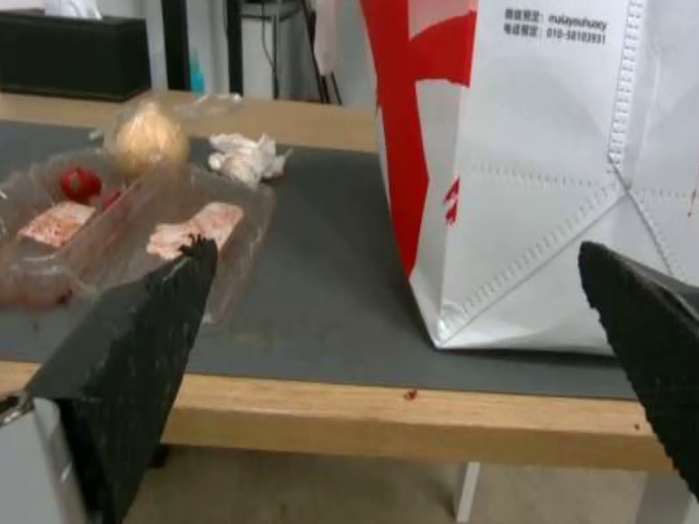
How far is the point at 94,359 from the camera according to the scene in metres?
0.078

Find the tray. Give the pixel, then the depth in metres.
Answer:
[103, 230], 0.369 metres

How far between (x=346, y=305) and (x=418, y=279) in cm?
6.0

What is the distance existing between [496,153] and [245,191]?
0.293 meters

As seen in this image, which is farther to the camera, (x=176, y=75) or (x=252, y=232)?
(x=176, y=75)

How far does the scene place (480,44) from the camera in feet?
0.804

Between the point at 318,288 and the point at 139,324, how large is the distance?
0.261 meters

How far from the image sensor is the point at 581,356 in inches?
12.04

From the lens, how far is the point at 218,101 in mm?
798

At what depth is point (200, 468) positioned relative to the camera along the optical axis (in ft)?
4.047

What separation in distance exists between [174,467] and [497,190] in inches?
47.81

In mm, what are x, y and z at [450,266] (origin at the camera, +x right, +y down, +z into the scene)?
(65, 2, 281)

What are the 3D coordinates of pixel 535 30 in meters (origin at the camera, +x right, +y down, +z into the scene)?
(0.105, -0.098, 0.240)

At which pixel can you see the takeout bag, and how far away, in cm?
(578, 127), 24.9 cm

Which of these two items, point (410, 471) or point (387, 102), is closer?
point (387, 102)

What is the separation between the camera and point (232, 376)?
27.3 centimetres

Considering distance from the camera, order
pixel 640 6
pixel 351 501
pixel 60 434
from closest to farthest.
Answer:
pixel 60 434 → pixel 640 6 → pixel 351 501

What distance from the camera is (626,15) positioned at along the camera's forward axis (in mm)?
235

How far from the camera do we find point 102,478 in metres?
0.075
